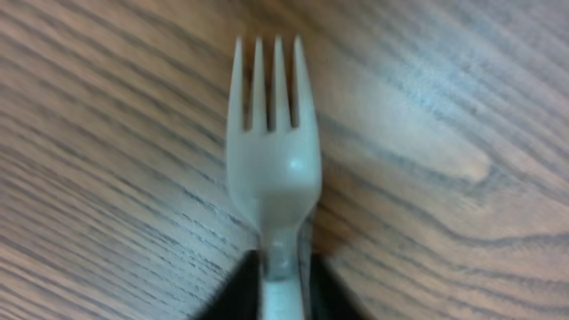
Prompt: Please tell me the depth of pixel (113,211) as seen from the camera.
Options: 10.3 centimeters | 6.8 centimeters
Response: 10.3 centimeters

Prompt: Roughly how far is pixel (76,60) from pixel (241,235) in the actual scene?
Options: 14.8 centimeters | 7.6 centimeters
Response: 7.6 centimeters

Prompt: Say which is nearer to the lens: pixel (100,249) or pixel (76,60).
Options: pixel (100,249) | pixel (76,60)
Response: pixel (76,60)

Prompt: What's the camera's distance to pixel (118,242)?
Options: 2.5 centimeters | 10.7 centimeters | 4.1 centimeters | 6.6 centimeters
Response: 10.7 centimeters

Prompt: What distance is pixel (241,235) from the camera at?
Options: 10.2 centimeters | 19.3 centimeters
Response: 10.2 centimeters

Prompt: Give me the depth of pixel (34,116).
Options: 4.4 centimeters | 9.4 centimeters
Response: 9.4 centimeters

